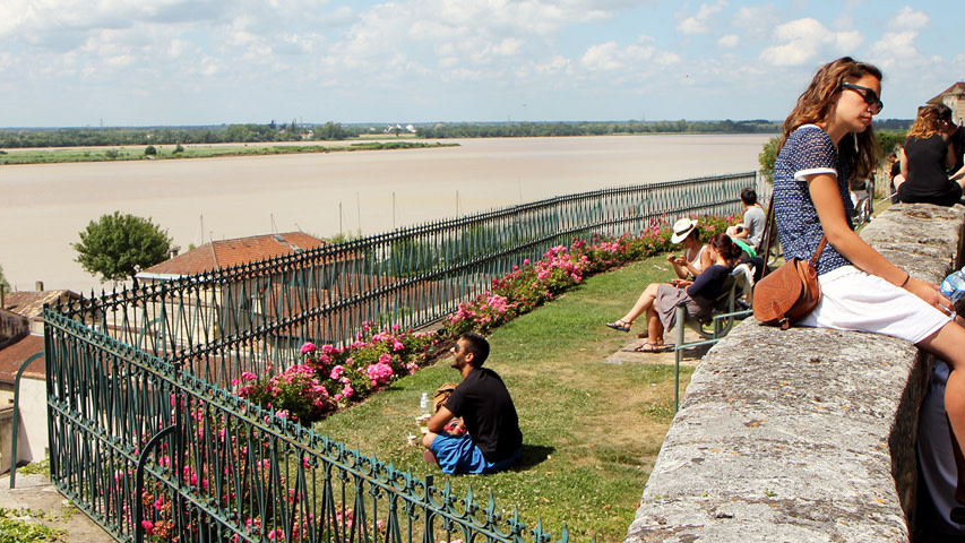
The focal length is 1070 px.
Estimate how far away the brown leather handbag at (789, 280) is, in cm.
387.5
